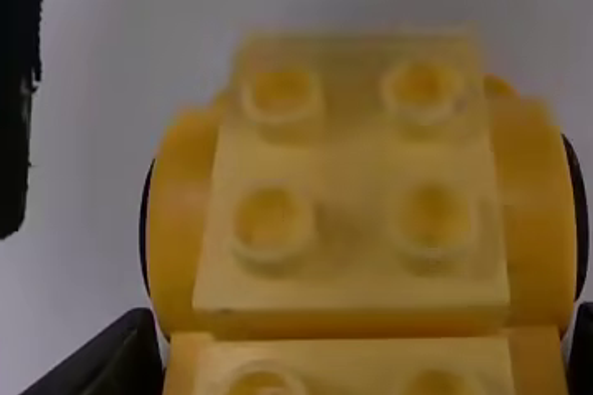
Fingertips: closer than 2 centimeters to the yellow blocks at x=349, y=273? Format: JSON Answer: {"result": false}
